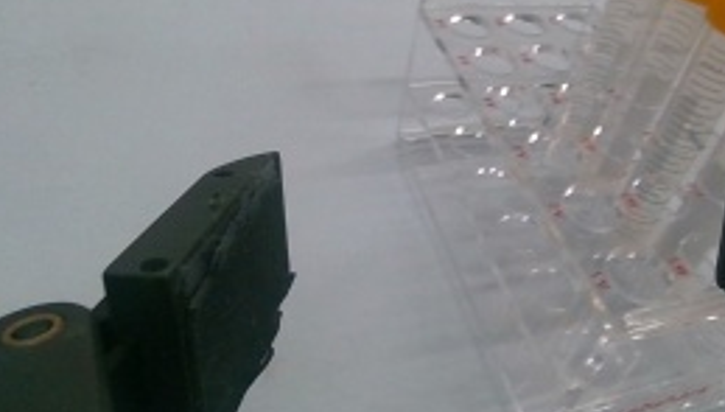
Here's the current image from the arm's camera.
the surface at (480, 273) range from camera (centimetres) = 23.2
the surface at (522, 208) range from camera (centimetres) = 25.6
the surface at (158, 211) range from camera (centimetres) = 24.2
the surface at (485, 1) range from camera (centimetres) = 23.3
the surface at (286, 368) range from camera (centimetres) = 20.0
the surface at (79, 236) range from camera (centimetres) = 23.1
